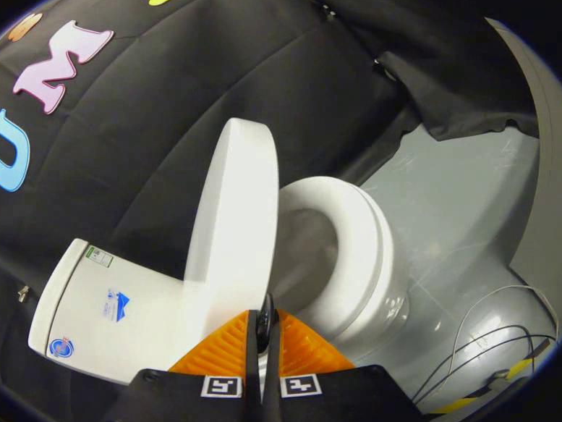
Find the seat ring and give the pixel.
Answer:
(354, 254)

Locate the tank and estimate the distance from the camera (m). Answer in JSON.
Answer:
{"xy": [112, 304], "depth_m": 0.356}

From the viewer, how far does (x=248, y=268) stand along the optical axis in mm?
132

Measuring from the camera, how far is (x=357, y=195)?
0.33 m

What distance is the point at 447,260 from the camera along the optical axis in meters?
0.61

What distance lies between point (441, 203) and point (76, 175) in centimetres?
134.3

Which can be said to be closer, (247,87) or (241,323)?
(241,323)

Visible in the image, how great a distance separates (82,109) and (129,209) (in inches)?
17.57

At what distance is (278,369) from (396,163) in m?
1.21

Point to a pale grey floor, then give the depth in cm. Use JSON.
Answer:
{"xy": [458, 211], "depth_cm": 68.7}

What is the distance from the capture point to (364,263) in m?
0.27

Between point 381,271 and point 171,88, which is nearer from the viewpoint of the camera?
point 381,271

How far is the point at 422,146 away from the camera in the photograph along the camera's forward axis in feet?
3.28

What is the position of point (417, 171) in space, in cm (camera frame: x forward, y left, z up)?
(94.1, -64.4, 20.9)

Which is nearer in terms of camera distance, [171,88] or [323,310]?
[323,310]

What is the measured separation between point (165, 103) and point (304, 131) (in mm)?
506

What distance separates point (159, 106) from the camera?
576mm

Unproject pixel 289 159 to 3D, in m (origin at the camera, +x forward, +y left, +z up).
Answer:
(0.866, -0.035, 0.223)

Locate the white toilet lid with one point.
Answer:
[233, 226]

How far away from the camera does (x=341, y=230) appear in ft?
1.05

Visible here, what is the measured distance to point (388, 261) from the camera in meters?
0.26
